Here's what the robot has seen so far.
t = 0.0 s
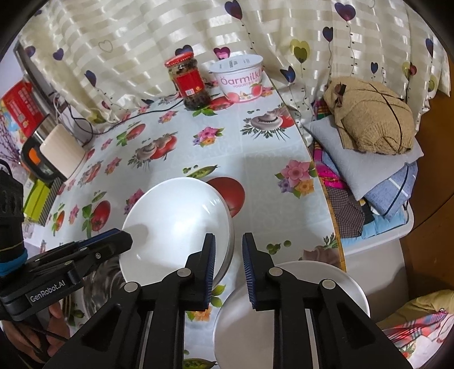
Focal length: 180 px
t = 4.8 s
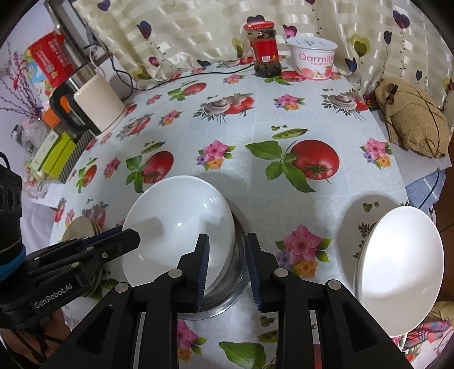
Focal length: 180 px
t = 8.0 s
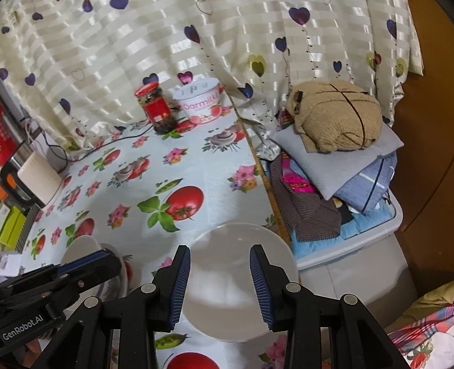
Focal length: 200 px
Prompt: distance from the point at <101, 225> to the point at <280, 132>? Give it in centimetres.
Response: Around 56.2 centimeters.

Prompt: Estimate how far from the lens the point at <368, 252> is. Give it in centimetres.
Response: Around 74.9 centimeters.

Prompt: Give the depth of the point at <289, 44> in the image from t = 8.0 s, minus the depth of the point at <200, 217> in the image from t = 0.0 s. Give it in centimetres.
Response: 29.7 centimeters.

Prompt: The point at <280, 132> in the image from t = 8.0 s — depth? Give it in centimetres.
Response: Around 59.9 centimeters.

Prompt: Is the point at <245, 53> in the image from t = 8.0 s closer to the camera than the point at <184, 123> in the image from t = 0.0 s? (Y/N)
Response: N.

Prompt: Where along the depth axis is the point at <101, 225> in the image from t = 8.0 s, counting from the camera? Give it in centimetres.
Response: Around 32.6 centimeters.

